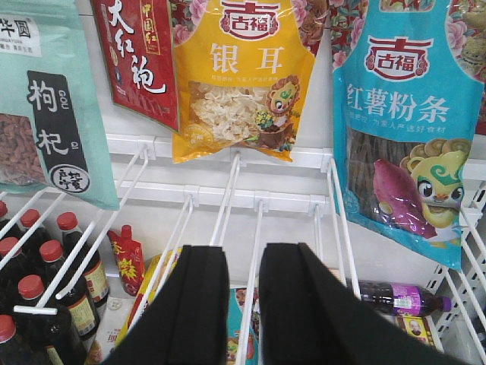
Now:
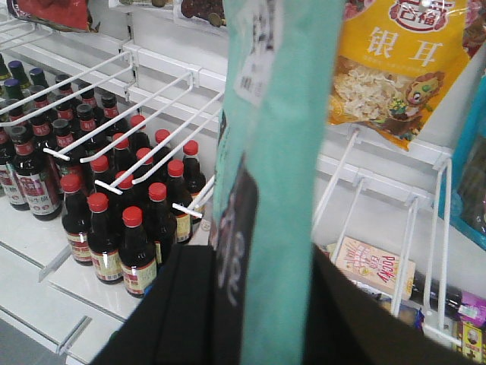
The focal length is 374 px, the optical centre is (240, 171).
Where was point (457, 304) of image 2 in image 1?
[391, 299]
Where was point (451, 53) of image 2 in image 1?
[295, 55]
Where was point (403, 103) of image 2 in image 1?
[268, 114]
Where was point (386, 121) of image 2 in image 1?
[260, 137]
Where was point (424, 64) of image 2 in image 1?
[274, 71]
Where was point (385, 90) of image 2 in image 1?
[247, 106]
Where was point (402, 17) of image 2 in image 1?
[235, 28]
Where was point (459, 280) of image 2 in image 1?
[387, 274]
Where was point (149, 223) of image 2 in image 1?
[31, 327]
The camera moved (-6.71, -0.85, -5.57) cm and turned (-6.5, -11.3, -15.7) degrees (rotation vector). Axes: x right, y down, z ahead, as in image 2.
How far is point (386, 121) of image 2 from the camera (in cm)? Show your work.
Match in image 1: (260, 137)
Lens distortion: small
Without the rotation = (260, 137) rotated by (6.5, 11.3, 15.7) degrees = (351, 110)
Parallax in x = 351 − 386 = -35 px
Pixels from centre = 351 − 240 = 111 px
Depth = (focal length × move right − pixels from centre × move ahead) / parallax = (374 × (-6.71) − 111 × (-5.57)) / (-35) = (-2509.54 − (-618.27)) / (-35) = -1891.27 / (-35) = 54.0 cm
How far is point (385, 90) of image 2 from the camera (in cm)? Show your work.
Match in image 1: (247, 106)
Lens distortion: small
Without the rotation = (247, 106) rotated by (6.5, 11.3, 15.7) degrees = (347, 74)
Parallax in x = 347 − 385 = -38 px
Pixels from centre = 347 − 240 = 107 px
Depth = (focal length × move right − pixels from centre × move ahead) / parallax = (374 × (-6.71) − 107 × (-5.57)) / (-38) = (-2509.54 − (-595.99)) / (-38) = -1913.55 / (-38) = 50.4 cm
